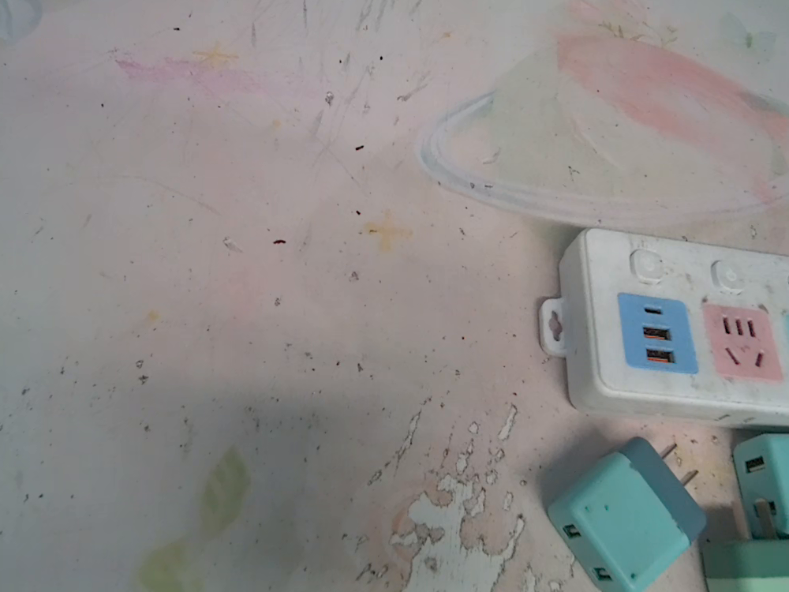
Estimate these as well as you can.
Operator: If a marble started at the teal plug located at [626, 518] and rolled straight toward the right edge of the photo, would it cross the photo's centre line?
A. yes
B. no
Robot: B
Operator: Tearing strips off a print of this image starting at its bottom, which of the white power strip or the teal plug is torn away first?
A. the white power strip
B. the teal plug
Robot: B
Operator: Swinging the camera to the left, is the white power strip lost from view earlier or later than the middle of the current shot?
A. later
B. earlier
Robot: B
